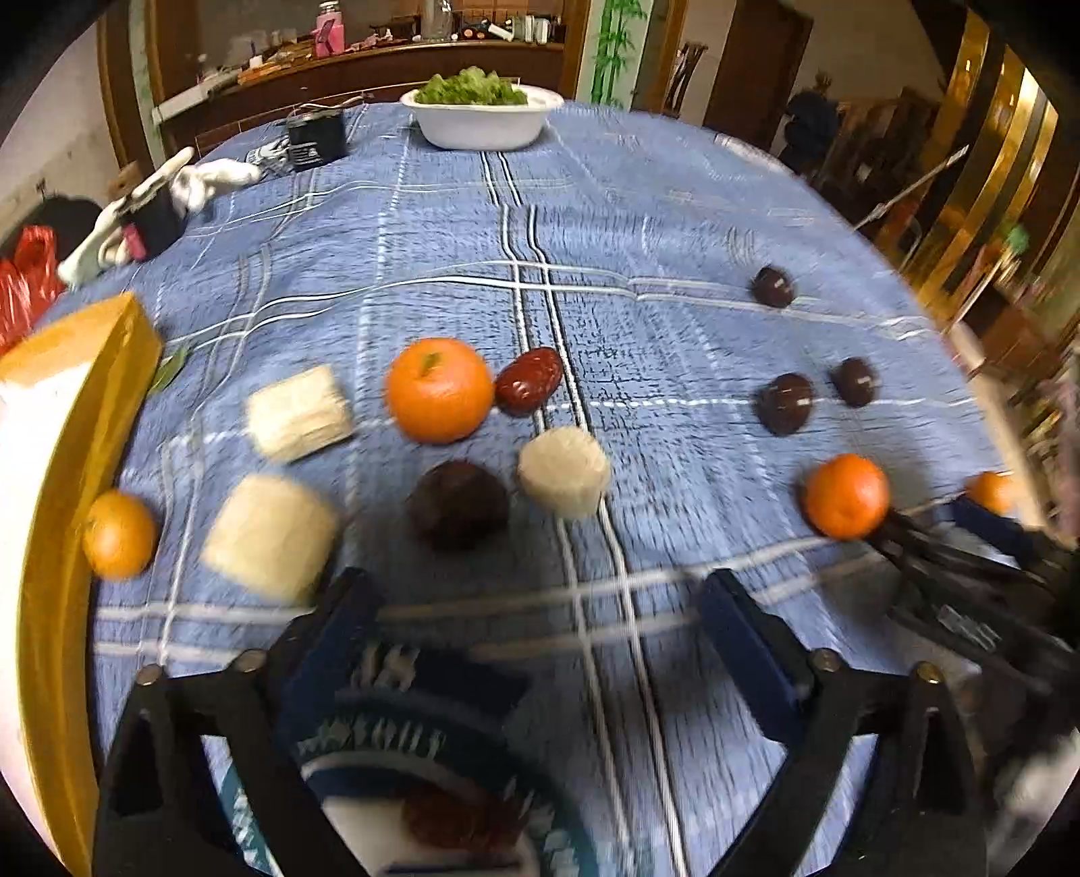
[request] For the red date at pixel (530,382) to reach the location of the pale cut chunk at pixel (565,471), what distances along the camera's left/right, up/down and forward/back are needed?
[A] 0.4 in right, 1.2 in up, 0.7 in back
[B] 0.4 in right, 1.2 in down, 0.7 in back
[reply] [B] 0.4 in right, 1.2 in down, 0.7 in back
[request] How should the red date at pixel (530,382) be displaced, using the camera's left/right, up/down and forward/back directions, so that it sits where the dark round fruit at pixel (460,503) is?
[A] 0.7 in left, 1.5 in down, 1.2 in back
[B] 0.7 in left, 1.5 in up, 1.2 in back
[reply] [A] 0.7 in left, 1.5 in down, 1.2 in back
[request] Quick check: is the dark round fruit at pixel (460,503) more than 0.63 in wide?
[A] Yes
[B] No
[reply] [A] Yes
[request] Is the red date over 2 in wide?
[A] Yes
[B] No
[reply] [B] No
